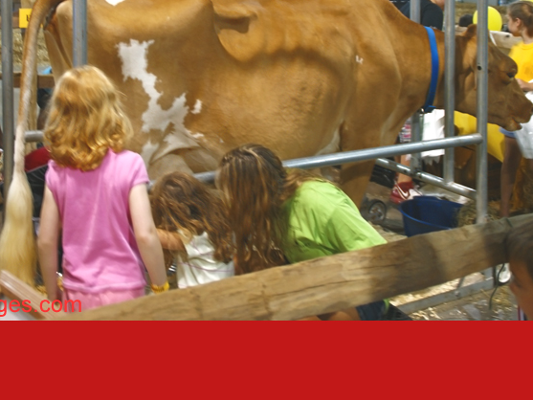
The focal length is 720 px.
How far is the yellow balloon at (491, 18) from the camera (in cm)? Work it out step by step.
Edges: (472, 19), (502, 19)
True span: about 24.6 cm
Span in the image = 502 - 472 = 30 px
Depth = focal length * true span / span in the image = 720 * 24.6 / 30 = 590.4 cm
